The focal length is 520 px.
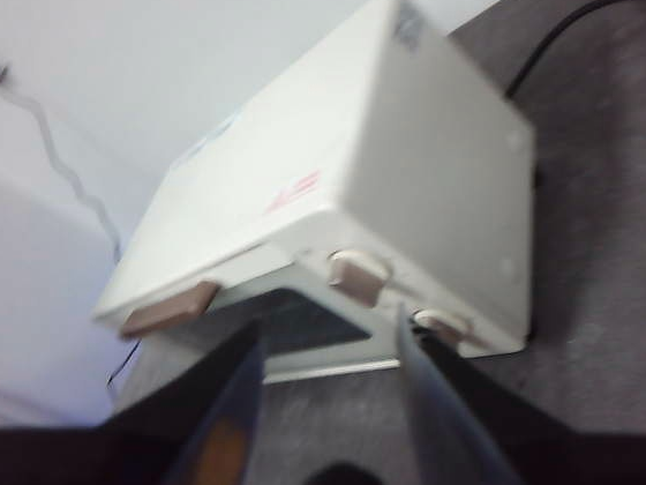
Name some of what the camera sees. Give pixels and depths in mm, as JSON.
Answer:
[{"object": "oven", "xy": [420, 174], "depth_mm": 306}]

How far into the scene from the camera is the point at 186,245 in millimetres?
393

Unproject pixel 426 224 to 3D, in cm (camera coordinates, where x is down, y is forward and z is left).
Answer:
(-1.0, 29.7, -5.9)

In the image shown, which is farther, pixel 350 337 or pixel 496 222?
pixel 350 337

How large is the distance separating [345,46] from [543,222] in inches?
8.29

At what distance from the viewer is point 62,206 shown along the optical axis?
1269 mm

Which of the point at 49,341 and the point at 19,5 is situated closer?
the point at 19,5

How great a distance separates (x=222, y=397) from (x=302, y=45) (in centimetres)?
78.3

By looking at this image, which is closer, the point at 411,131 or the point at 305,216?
the point at 305,216

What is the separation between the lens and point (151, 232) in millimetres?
501

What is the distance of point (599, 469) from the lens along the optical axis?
2.13 inches

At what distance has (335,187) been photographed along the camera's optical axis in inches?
10.33

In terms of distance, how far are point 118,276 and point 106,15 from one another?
54.6 cm

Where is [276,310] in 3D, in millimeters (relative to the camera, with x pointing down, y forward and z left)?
(50, 388, 35)

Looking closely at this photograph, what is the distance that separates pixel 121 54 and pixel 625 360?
88.9 centimetres

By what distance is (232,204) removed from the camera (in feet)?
1.195

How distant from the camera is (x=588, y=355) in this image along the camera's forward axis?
0.333 m

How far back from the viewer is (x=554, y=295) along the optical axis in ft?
1.234
